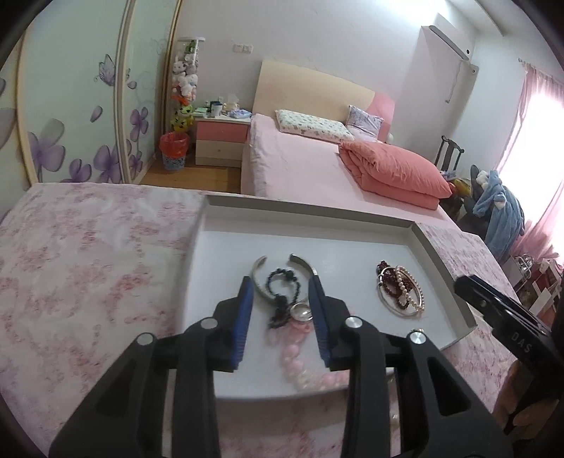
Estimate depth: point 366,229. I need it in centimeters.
I'd estimate 30.4 centimeters.
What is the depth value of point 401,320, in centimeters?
Roughly 20.5 centimeters.
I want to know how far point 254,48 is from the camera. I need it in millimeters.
Close to 1446 millimeters.
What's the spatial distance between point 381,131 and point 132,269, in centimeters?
Looks like 249.9 centimeters.
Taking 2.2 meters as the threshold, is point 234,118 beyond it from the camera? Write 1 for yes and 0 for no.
0
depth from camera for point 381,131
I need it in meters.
2.029 meters, roughly.
